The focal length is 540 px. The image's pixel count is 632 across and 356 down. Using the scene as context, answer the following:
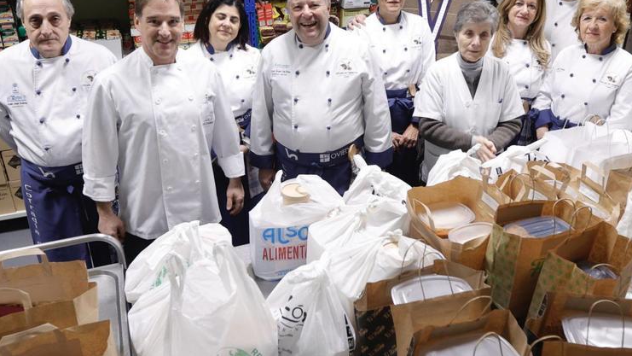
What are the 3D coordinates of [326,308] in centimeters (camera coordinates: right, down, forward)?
(2, 29, 122)

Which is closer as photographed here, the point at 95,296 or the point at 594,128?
the point at 95,296

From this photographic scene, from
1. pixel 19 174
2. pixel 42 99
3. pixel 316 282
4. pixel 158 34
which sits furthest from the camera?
pixel 19 174

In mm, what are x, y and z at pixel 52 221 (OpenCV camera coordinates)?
(-1221, 201, 2521)

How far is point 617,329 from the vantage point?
1.18 meters

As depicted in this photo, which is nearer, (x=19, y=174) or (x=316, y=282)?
(x=316, y=282)

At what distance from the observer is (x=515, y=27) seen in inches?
116

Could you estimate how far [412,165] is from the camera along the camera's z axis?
10.5 ft

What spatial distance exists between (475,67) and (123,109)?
1.52 meters

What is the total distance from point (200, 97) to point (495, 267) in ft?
4.35

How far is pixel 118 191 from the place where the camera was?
2253 mm

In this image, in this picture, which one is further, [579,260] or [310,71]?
[310,71]

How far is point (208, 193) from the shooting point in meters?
2.32

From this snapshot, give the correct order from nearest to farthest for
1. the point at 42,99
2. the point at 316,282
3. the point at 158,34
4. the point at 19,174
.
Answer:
1. the point at 316,282
2. the point at 158,34
3. the point at 42,99
4. the point at 19,174

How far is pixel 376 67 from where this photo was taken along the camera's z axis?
8.21 ft

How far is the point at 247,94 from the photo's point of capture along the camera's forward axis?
2.84 meters

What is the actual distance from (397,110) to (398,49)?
337mm

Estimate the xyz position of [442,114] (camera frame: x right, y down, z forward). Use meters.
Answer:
(0.60, -0.30, 2.56)

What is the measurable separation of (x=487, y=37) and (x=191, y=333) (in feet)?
6.10

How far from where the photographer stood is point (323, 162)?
2.54 meters

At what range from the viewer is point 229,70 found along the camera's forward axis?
2.80 meters

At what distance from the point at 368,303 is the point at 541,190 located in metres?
0.70

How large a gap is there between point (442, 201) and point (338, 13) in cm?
259
